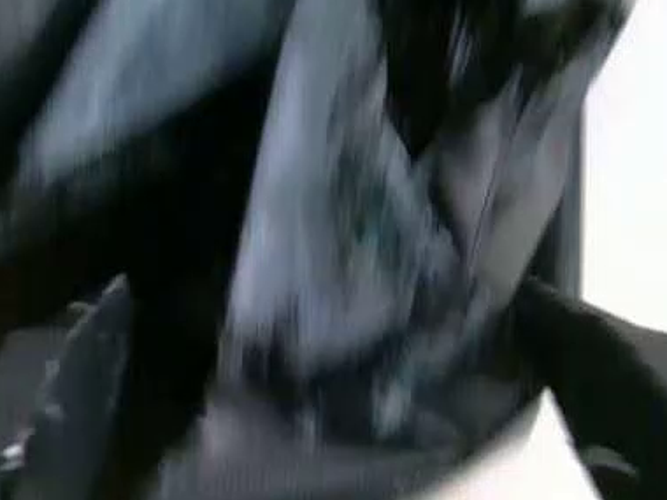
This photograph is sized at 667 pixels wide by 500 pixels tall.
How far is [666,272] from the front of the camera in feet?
1.07

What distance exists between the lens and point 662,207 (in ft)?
1.06

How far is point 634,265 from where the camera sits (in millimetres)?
327

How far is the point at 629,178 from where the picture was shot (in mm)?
324

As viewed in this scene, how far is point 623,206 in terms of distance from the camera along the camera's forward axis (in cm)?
32.5

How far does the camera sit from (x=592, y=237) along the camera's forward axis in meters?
0.33

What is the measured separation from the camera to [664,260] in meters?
0.33
